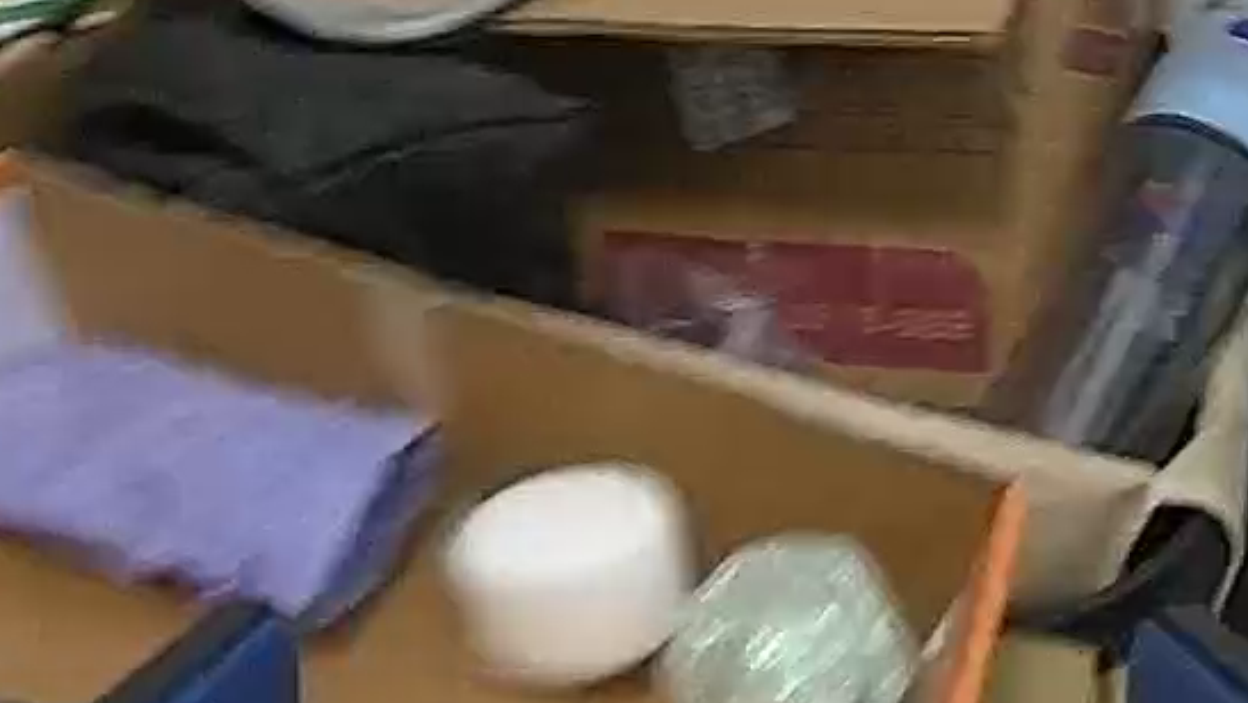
If a cover slid in from the right edge of the image, would the white foam puck be hidden before or after the shiny crumpled ball?
After
If someone said the shiny crumpled ball is to the right of the white foam puck in this photo, would they be wrong?
No
To shove the purple cloth at (181, 473) toward the middle of the image, which side of it do you press on, right or left?
Left
